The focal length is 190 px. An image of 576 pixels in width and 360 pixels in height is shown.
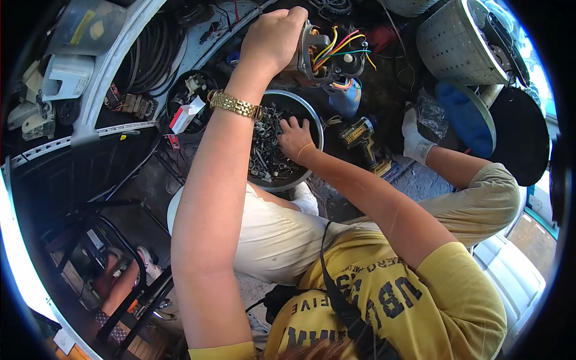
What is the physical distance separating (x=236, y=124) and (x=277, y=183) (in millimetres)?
433

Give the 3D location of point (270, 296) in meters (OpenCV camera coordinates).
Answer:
(-0.026, 0.290, 0.401)

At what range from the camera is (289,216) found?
12.79 inches

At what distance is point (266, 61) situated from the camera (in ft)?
0.49

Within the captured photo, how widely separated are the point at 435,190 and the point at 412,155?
0.31m

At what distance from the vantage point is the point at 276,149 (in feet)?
1.73

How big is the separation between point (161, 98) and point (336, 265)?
766 mm

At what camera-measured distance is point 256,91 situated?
0.529 ft

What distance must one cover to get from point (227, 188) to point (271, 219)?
0.414 feet

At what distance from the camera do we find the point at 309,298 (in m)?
0.21

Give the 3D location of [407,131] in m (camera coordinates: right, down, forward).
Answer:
(0.395, -0.154, 0.466)

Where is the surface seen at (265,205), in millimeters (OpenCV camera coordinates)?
(-25, 39, 285)

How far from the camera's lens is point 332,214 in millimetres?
680

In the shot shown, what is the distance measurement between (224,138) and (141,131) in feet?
2.15

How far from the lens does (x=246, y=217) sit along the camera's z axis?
253mm

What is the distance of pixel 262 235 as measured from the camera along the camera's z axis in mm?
268

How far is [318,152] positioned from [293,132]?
90 mm

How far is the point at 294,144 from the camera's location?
44.4cm
